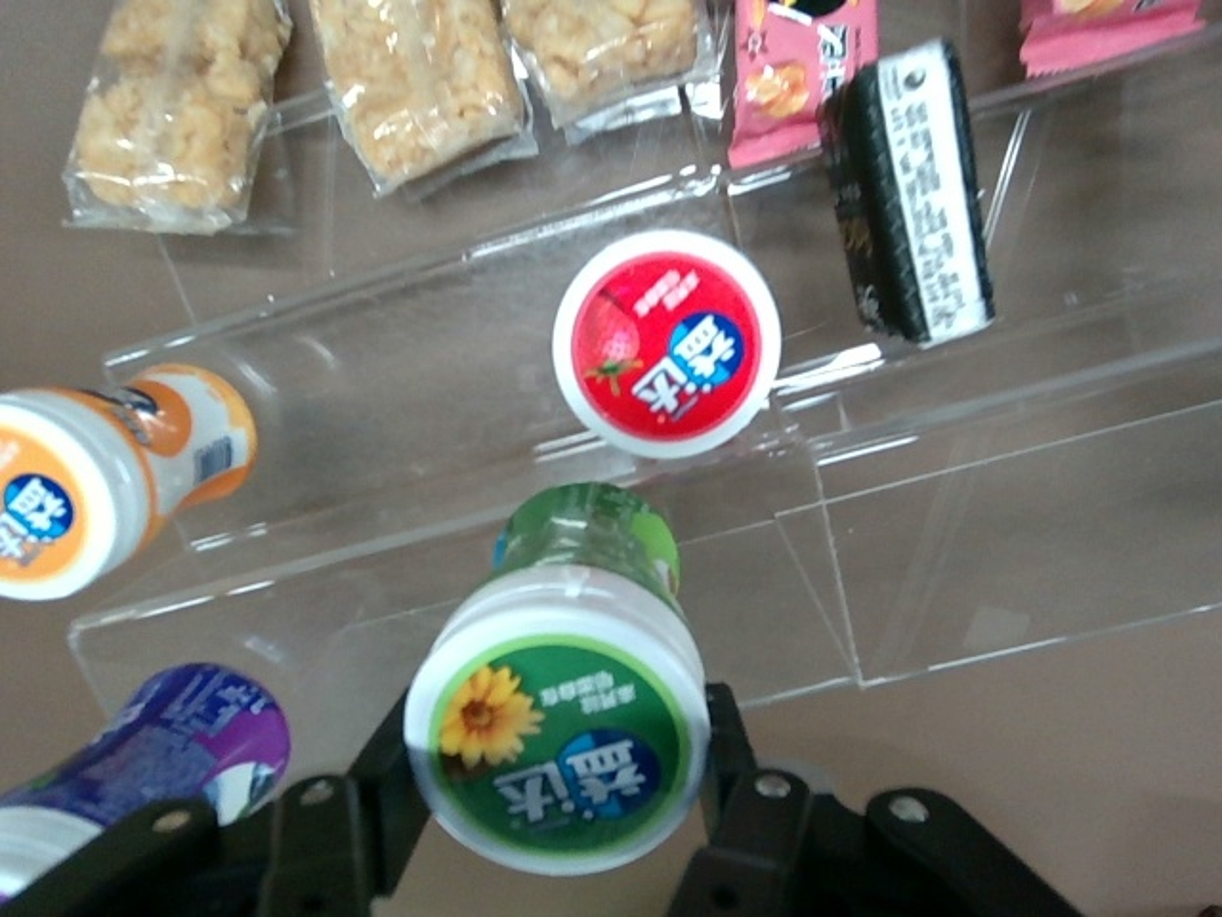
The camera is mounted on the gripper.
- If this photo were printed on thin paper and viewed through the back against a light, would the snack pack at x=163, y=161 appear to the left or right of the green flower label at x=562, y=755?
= right
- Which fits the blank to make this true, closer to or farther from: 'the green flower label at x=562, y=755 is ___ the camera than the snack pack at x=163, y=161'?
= closer to
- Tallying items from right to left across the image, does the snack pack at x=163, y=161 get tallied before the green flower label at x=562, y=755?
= no
